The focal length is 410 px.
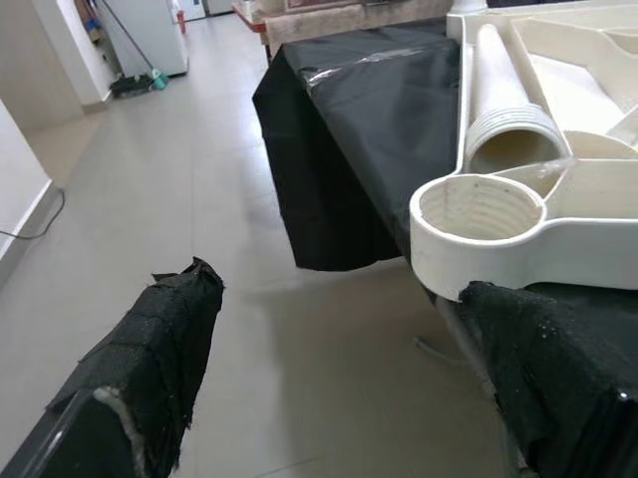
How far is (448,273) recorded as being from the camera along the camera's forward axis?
7.33 inches

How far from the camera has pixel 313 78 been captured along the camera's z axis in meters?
0.508

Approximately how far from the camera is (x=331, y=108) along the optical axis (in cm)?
41.9

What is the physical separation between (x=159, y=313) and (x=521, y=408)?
71mm

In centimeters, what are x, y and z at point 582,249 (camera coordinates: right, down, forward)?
(11.4, 0.4, 18.0)

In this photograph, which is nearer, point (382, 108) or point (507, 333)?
point (507, 333)

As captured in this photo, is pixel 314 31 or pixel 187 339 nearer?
pixel 187 339

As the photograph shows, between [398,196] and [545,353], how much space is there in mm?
199

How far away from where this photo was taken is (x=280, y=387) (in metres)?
0.961

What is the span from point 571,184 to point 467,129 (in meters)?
0.084

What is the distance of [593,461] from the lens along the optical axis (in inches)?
2.51

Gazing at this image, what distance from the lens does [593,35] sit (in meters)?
0.392

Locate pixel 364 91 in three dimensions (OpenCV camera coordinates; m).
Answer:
(0.044, -0.160, 0.438)

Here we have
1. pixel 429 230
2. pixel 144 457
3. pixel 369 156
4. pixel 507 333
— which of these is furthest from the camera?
pixel 369 156

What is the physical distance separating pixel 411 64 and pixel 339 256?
556 mm

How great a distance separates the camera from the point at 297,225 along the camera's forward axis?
36.75 inches

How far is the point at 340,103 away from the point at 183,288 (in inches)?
14.62

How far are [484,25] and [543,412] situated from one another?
0.544 meters

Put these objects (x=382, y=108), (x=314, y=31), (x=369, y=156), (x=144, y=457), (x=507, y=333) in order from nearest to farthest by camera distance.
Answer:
1. (x=144, y=457)
2. (x=507, y=333)
3. (x=369, y=156)
4. (x=382, y=108)
5. (x=314, y=31)

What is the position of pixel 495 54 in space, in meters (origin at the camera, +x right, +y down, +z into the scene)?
(0.164, -0.177, 0.387)

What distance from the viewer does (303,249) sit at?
0.982 m

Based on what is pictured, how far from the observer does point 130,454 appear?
0.063 meters

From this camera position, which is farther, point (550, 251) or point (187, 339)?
point (550, 251)
